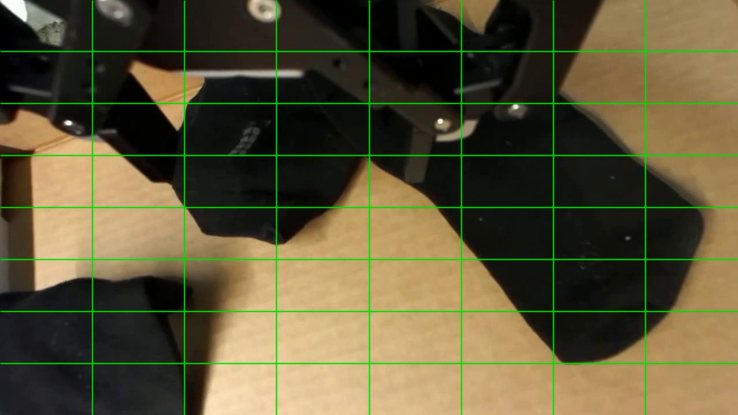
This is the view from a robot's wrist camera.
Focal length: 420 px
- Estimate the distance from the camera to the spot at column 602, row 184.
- 17.9 centimeters.
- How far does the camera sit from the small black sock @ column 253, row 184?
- 19.6 centimeters.
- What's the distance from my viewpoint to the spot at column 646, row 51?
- 20.0 centimeters.
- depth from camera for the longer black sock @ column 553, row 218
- 17.7 centimeters.
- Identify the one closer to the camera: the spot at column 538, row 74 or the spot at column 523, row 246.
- The spot at column 538, row 74.
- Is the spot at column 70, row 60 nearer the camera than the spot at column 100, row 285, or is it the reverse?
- The spot at column 70, row 60.
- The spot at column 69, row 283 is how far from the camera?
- 18.5 centimeters.
